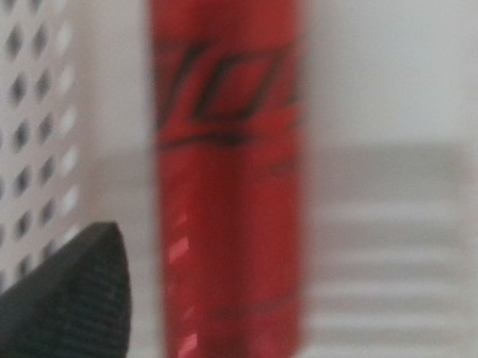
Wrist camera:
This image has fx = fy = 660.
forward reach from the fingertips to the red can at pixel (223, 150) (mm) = 77
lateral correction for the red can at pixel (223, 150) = left
